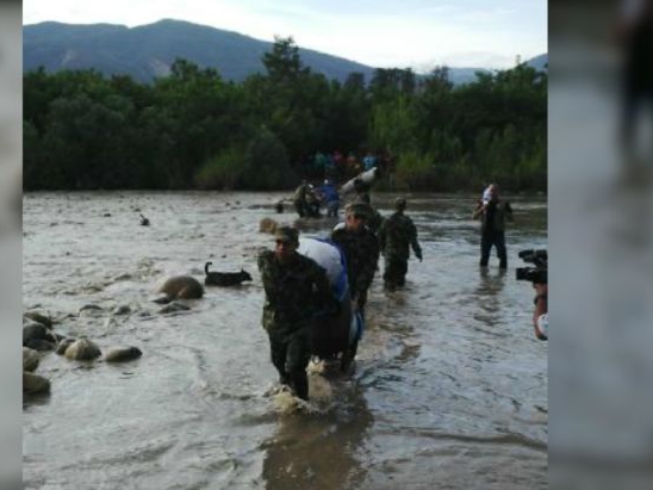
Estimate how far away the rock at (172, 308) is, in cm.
1020.3
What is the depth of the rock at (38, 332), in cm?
839.8
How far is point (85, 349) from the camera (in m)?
7.855
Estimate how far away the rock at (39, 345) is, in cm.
824.2
